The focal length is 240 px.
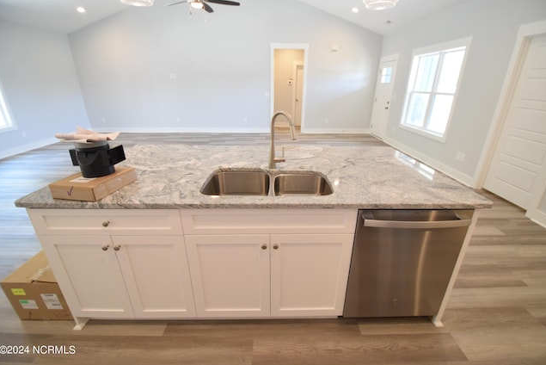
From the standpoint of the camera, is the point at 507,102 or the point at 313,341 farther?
the point at 507,102

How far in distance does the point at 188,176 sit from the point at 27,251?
1.99m

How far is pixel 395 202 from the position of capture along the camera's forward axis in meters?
1.14

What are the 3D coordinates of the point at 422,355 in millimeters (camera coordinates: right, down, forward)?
(846, 975, 1361)

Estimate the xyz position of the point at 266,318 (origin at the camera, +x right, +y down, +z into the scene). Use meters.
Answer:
(-0.04, 0.86, 1.54)

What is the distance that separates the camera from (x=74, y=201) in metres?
1.11

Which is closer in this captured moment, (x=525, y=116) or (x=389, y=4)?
(x=389, y=4)

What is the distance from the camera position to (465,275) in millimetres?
1951

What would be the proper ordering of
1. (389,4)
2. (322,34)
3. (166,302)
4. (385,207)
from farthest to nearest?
(322,34) → (389,4) → (166,302) → (385,207)

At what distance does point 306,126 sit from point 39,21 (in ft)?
21.3

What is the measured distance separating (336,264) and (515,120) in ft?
10.9

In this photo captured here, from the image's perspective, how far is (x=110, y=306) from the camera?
1415 mm

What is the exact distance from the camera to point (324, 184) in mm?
1514

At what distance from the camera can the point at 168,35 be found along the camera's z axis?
6237 mm

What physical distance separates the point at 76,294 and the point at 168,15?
689cm

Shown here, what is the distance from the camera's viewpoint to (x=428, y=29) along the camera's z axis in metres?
4.42

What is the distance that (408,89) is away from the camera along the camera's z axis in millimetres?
5151

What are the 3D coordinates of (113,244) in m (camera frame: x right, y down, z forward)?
(-0.81, 0.32, 1.22)

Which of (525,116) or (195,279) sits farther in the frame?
(525,116)

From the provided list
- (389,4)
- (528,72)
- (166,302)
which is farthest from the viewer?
(528,72)

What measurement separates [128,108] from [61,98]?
146 cm

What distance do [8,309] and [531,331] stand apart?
11.1 ft

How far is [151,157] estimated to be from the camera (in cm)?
175
